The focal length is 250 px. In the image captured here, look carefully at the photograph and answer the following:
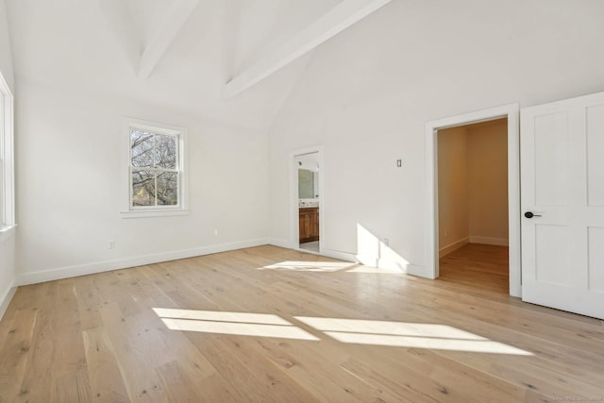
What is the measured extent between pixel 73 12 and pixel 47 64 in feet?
2.68

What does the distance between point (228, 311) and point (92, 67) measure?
3869 mm

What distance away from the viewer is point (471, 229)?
614 cm

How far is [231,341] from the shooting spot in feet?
6.59

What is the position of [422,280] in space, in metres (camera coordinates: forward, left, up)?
(3.42, -1.61, -1.06)

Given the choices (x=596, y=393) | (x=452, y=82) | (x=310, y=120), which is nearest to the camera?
(x=596, y=393)

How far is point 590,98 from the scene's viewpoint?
90.2 inches

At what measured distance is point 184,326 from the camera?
226 centimetres

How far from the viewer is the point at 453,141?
5395mm

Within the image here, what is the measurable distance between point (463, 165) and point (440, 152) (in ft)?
5.23

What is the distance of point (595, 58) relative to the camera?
2.37 metres

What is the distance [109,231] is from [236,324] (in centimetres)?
305

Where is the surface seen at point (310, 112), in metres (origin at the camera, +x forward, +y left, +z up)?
(5.11, -0.16, 1.78)

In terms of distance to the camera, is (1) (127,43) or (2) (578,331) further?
(1) (127,43)

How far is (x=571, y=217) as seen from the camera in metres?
2.40

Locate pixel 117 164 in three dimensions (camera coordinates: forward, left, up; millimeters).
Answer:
(4047, 2931, 585)

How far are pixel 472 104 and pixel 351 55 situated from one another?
6.66 ft

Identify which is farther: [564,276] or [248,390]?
[564,276]

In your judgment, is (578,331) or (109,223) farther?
(109,223)

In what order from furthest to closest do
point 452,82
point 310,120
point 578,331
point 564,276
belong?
point 310,120
point 452,82
point 564,276
point 578,331

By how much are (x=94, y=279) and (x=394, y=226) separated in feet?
14.3

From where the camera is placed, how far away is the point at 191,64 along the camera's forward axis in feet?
13.6

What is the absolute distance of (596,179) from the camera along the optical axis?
7.48 feet
